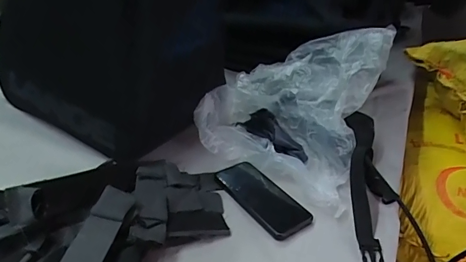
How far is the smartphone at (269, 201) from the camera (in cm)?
61.0
